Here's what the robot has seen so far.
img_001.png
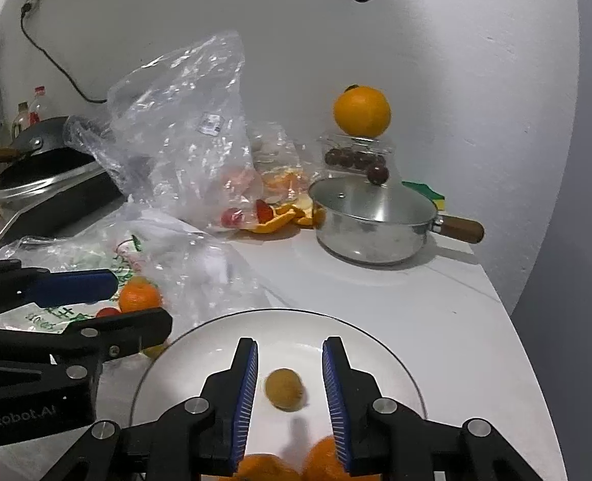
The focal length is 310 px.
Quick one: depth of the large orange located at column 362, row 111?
Roughly 45.9 cm.
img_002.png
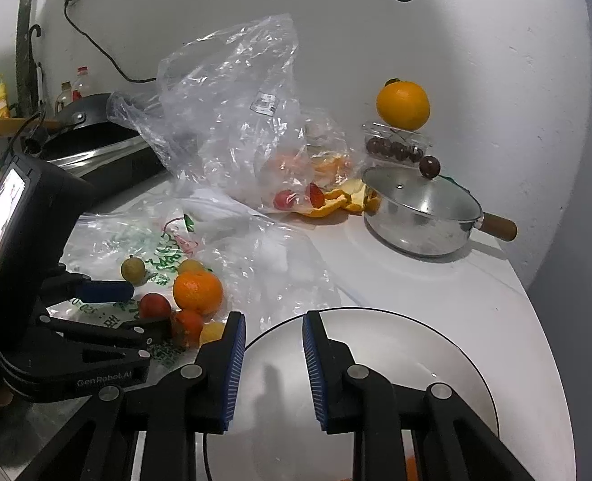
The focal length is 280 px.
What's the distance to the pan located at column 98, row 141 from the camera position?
Roughly 35.3 cm.
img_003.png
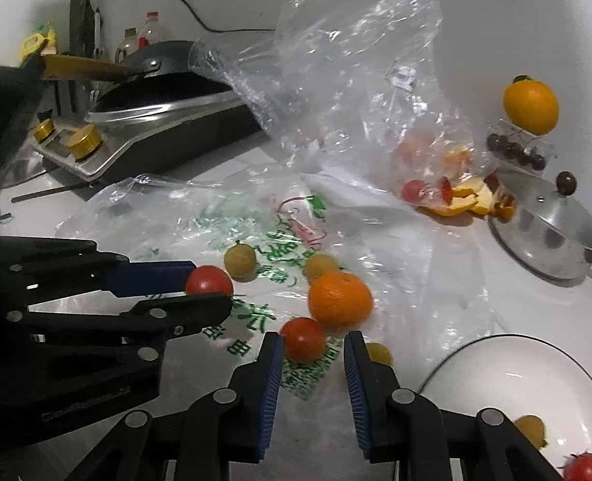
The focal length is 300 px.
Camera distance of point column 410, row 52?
Roughly 25.9 cm.
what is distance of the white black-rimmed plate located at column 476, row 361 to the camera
Roughly 14.1 cm.
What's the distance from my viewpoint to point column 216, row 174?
Roughly 36.1 cm.
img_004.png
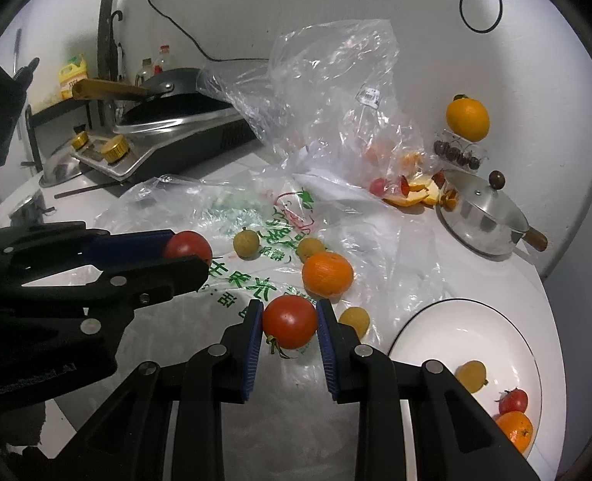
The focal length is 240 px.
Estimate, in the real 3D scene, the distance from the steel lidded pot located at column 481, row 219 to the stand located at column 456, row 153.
Roughly 21.2 cm.
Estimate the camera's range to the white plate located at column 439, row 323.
Roughly 15.4 cm.
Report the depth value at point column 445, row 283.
Roughly 21.6 cm.
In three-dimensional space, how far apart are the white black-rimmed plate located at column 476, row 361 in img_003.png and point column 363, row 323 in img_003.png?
Roughly 7.7 cm.
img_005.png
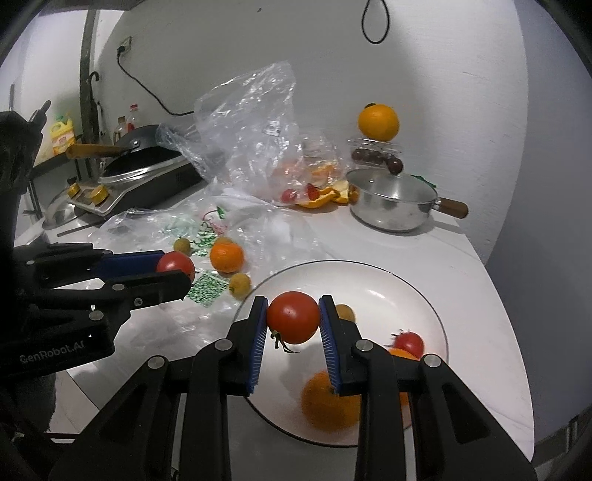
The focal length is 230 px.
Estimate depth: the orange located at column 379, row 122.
Roughly 41.5 cm.
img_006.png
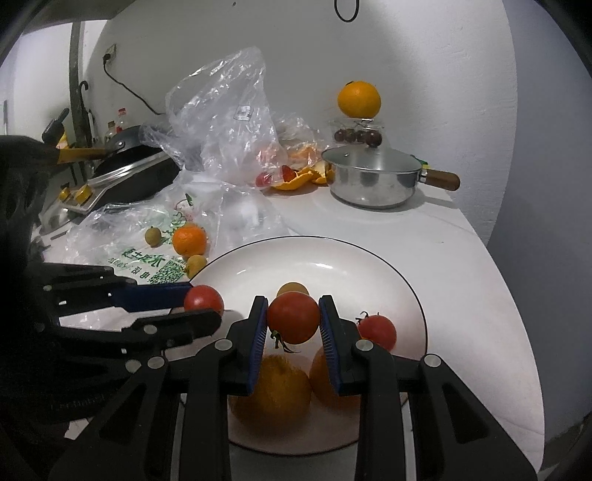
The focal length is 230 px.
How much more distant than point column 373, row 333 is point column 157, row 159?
Roughly 28.7 cm.
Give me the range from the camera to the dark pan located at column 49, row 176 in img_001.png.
Roughly 37.7 cm.
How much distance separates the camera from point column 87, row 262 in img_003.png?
Roughly 12.5 cm.
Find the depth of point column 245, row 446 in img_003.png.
Roughly 6.0 cm.
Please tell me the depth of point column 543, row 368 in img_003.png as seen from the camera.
Roughly 13.3 cm.
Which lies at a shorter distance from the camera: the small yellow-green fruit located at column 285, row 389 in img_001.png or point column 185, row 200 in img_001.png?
The small yellow-green fruit located at column 285, row 389 in img_001.png.
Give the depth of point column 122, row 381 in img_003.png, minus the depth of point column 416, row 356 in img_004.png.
-7.6 cm.
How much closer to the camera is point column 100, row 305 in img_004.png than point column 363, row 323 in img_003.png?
12.5 cm.
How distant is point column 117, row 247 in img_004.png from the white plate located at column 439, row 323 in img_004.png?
Roughly 22.2 cm.
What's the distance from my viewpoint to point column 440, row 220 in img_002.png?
Roughly 27.0 cm.
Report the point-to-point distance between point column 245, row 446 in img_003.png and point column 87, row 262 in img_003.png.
Roughly 12.1 cm.
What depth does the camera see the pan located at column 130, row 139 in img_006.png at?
Roughly 44.8 cm.
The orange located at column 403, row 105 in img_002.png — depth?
Roughly 39.0 cm.
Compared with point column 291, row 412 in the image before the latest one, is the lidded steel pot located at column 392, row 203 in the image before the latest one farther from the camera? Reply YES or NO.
YES.
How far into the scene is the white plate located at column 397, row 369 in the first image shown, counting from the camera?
Roughly 18.8 cm.
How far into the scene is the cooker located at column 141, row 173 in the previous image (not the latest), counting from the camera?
Roughly 38.3 cm.
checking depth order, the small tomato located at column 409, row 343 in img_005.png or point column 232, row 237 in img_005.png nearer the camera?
The small tomato located at column 409, row 343 in img_005.png.
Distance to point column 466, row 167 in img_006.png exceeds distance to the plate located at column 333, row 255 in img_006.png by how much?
Roughly 28.0 cm.
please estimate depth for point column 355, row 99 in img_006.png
Roughly 38.7 cm.
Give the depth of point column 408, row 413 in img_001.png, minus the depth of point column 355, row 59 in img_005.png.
-37.3 cm.
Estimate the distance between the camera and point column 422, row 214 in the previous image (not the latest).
Roughly 31.1 cm.
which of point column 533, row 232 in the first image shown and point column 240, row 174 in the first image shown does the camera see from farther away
Point column 533, row 232 in the first image shown.
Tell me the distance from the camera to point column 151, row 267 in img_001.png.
Roughly 28.6 cm.
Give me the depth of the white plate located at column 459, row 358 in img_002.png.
Roughly 15.6 cm.
